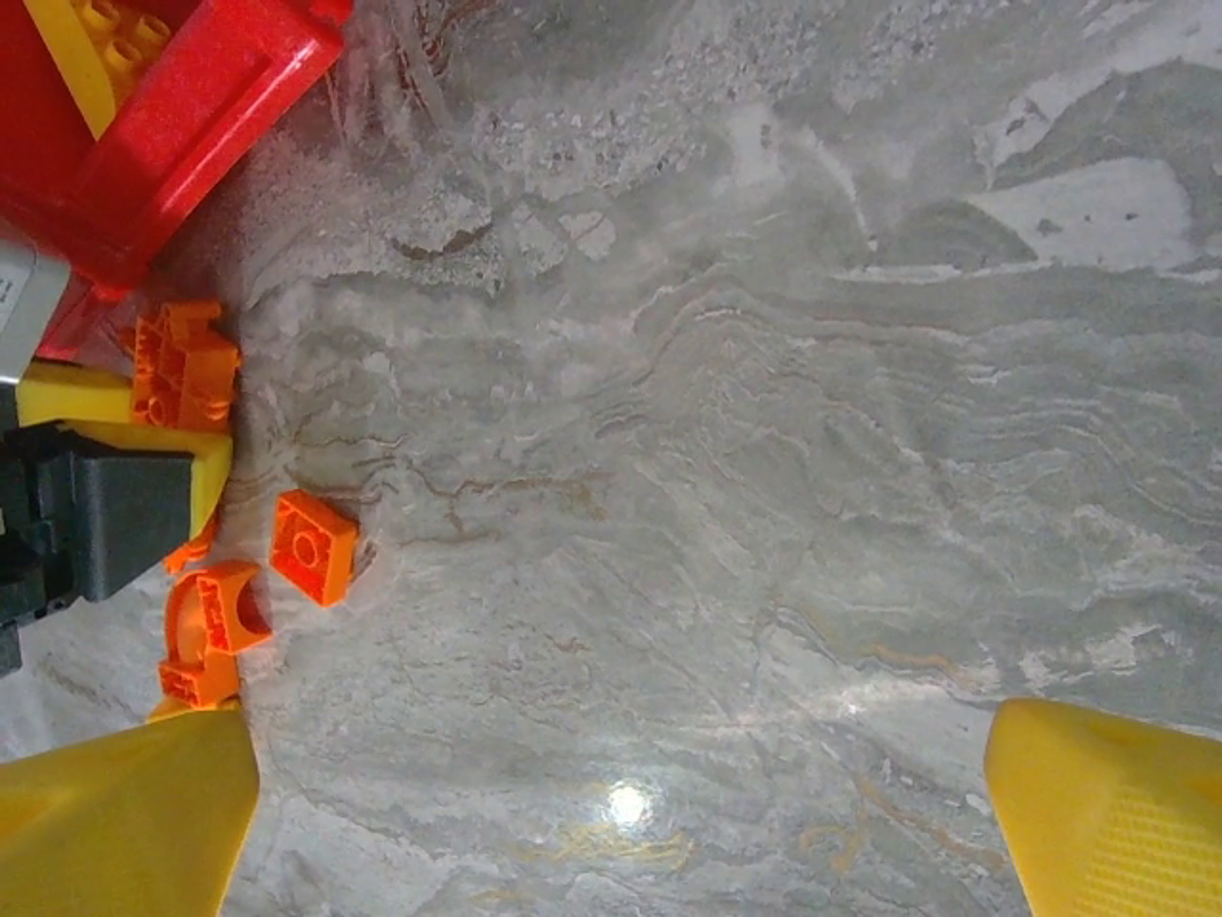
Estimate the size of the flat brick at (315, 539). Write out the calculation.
True span ≈ 3.7 cm
Opposite edges: (310, 597), (319, 497)
Span in pixels = √((319 - 310)² + (597 - 497)²) = 100 px
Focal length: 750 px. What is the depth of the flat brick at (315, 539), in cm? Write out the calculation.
Depth = focal length · true span / span in pixels = 750 · 3.7 / 100 = 27.8 cm
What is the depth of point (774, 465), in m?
0.180
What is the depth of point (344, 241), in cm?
24.0
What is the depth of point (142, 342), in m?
0.275
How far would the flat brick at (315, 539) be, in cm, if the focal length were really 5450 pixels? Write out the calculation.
Depth = focal length · true span / span in pixels = 5450 · 3.7 / 100 = 201.7 cm
